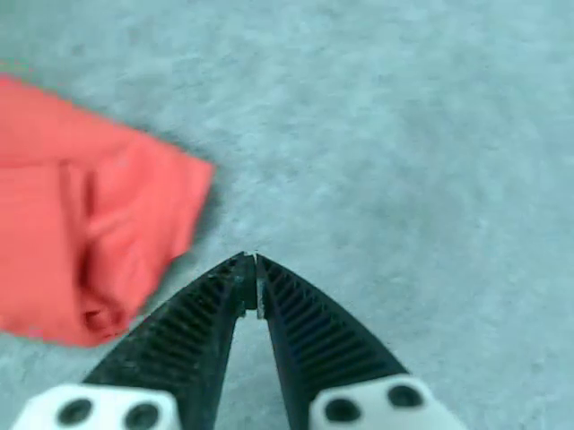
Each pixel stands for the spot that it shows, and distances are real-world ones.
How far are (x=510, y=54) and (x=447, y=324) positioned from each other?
20.0 cm

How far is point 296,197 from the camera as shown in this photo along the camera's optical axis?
0.256m

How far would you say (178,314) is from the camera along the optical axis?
4.07 inches

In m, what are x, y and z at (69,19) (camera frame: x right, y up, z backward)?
(-0.112, 0.100, -0.215)

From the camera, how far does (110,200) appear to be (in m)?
0.218

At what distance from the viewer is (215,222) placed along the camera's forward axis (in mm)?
243

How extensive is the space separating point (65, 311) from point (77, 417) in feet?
0.514

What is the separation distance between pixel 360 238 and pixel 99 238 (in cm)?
15.9

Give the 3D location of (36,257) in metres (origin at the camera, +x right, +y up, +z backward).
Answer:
(-0.125, -0.025, -0.209)

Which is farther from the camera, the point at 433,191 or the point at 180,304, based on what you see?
the point at 433,191

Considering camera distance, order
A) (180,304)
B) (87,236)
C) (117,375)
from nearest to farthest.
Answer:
(117,375)
(180,304)
(87,236)

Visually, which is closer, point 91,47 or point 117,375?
point 117,375

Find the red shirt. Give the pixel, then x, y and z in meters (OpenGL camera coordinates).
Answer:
[82,243], at (-0.105, -0.018, -0.215)

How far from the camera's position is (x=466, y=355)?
0.300 meters

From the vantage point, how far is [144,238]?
21.9cm

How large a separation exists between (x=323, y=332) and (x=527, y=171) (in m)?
0.276

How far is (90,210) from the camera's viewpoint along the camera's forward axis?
0.218 metres

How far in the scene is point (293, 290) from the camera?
0.116m
